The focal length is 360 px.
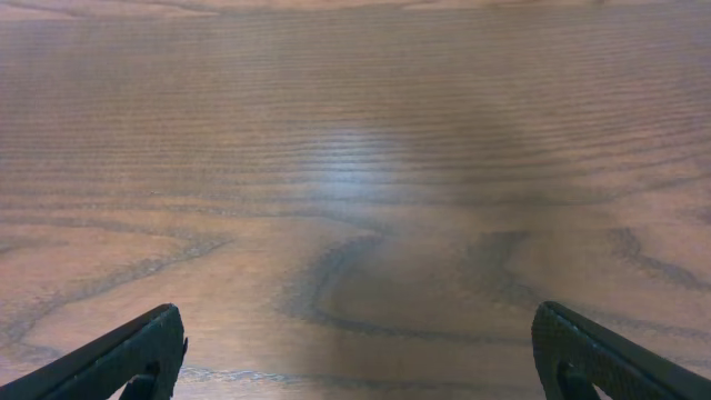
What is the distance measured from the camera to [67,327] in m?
0.173

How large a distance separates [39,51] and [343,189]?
24.3 cm

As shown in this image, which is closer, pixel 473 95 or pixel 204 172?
pixel 204 172

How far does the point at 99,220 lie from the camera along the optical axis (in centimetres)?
19.7

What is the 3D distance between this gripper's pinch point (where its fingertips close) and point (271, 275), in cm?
9.8

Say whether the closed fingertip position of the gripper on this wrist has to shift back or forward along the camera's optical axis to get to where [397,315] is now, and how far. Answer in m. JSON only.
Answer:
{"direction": "forward", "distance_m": 0.080}

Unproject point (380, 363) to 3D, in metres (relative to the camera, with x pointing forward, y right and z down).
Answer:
(0.166, 0.013, 0.076)

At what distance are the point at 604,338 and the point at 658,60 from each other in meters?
0.266

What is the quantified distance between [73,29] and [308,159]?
0.212 metres

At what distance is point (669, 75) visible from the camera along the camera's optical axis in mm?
240

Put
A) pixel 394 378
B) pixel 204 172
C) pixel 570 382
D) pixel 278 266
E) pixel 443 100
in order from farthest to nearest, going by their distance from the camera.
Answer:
pixel 443 100
pixel 204 172
pixel 278 266
pixel 394 378
pixel 570 382

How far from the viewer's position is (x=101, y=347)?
0.227ft

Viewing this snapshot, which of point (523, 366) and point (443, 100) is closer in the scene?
point (523, 366)

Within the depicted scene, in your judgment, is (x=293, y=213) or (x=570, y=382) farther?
(x=293, y=213)

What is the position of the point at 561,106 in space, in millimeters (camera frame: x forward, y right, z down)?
(229, 134, -59)

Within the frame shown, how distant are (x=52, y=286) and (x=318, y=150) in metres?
0.155

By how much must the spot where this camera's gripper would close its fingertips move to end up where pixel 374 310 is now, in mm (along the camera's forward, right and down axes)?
(81, 11, 20)

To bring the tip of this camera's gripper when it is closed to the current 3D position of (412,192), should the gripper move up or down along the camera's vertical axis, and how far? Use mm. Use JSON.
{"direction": "up", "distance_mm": 38}

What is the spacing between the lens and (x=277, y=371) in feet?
0.539

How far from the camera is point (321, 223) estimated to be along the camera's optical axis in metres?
0.195

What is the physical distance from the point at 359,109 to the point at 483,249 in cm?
11.2

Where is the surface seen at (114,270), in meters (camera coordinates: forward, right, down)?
(0.185, -0.123, 0.037)

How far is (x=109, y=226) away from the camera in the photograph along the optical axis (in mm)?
196

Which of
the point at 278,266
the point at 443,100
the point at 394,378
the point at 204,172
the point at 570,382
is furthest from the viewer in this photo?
the point at 443,100

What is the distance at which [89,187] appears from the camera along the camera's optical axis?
0.675ft

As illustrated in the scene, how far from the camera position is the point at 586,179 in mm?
206
